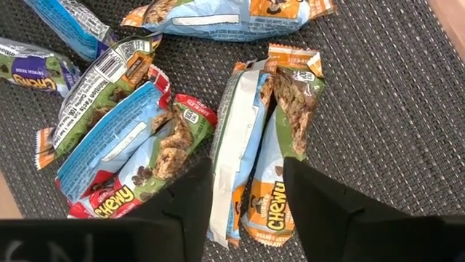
For alignment with the orange-ended bar near <287, 124>, the direction of travel is right.
In the gripper's forward direction, the gap from the tips to the orange-ended bar near <287, 124> measures 0.045 m.
